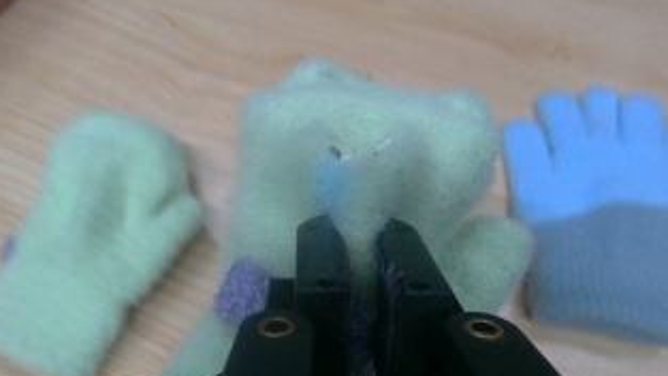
the light green mitten seen at (114, 218) major axis length: 11 centimetres.
the light green mitten seen at (114, 218) depth estimate: 19 centimetres.
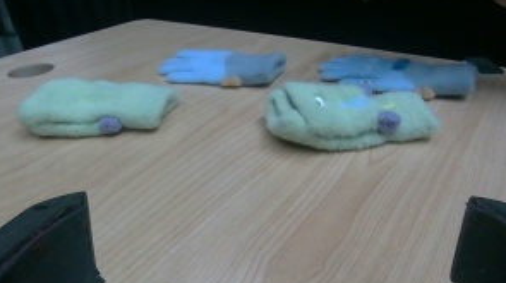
the fuzzy green glove seen at (325, 115) major axis length: 12 centimetres.
the fuzzy green glove seen at (325, 115) depth estimate: 24 centimetres.
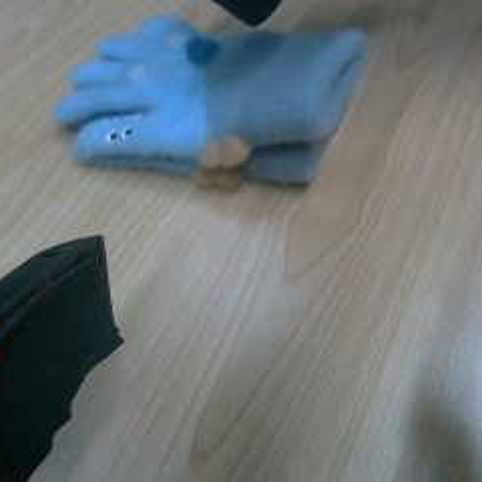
the fuzzy light-blue glove depth estimate: 17 centimetres.
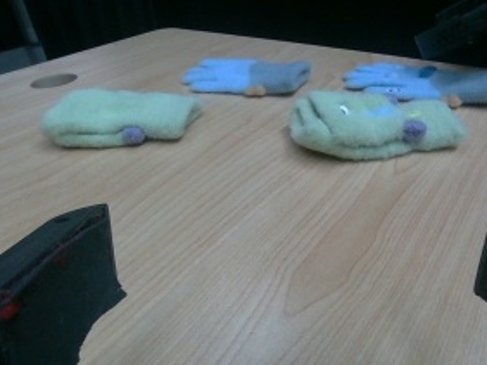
the fuzzy green glove seen at (351, 125) depth estimate: 24 centimetres.
